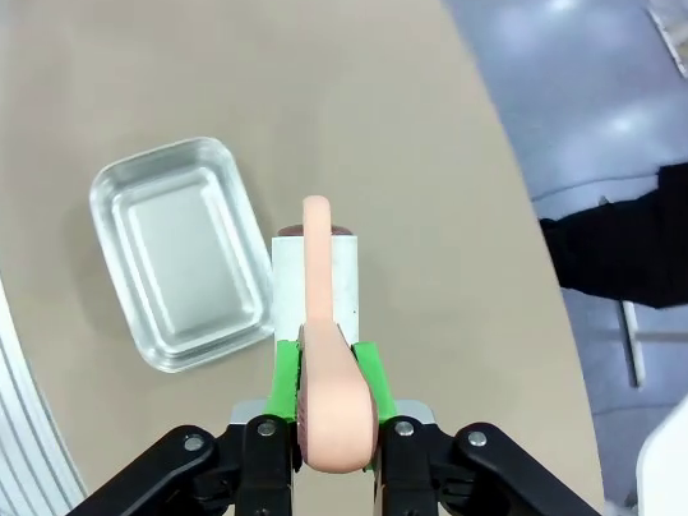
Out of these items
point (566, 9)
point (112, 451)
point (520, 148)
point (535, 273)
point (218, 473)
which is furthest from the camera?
point (566, 9)

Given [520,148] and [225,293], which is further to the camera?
[520,148]

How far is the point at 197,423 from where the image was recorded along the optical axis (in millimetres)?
405

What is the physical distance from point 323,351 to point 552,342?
0.494 m

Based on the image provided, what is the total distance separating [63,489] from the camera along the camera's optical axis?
47.7 cm

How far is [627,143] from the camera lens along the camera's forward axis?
188.4cm

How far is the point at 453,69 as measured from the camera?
540mm

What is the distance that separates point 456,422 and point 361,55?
43.2 centimetres

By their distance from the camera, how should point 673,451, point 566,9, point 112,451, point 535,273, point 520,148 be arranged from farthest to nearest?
1. point 566,9
2. point 520,148
3. point 673,451
4. point 535,273
5. point 112,451

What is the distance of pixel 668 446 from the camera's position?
2.106 ft

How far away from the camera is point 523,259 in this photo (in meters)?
0.539

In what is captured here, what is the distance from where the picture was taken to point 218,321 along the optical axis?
1.379ft

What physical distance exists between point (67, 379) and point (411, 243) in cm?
37.7

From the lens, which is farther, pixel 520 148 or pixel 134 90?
pixel 520 148

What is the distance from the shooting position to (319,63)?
0.485 m

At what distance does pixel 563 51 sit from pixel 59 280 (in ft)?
7.111

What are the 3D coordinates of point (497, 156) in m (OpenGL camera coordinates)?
(0.190, 0.126, -0.544)

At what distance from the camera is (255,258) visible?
1.314 ft

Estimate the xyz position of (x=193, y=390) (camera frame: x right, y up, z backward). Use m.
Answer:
(-0.141, -0.124, -0.407)

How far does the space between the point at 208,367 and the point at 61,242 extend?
0.610ft

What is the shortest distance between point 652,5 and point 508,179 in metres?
2.895

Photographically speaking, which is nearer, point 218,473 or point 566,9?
point 218,473

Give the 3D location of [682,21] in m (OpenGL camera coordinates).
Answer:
(2.284, 1.590, -2.219)
